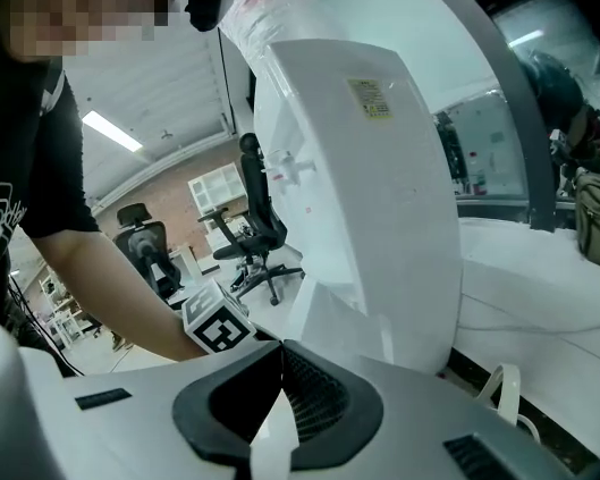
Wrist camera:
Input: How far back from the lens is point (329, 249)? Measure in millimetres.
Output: About 372 millimetres from the camera.
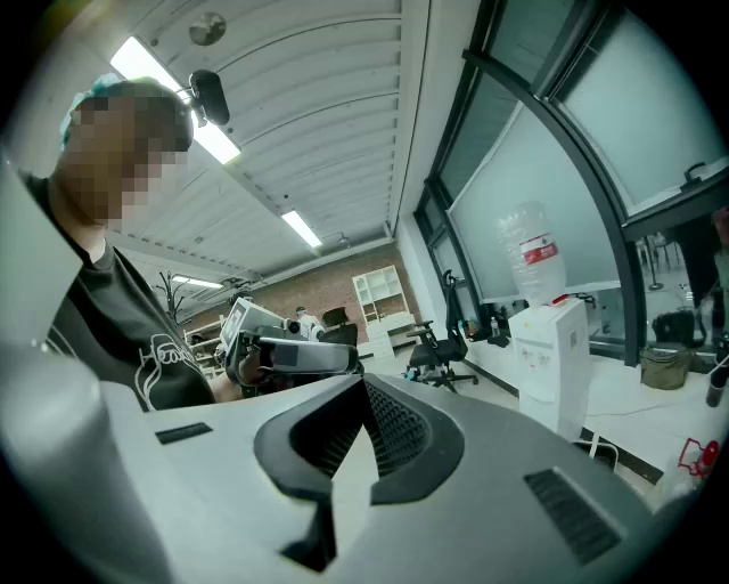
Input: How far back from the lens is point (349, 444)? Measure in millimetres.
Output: About 86 millimetres from the camera.
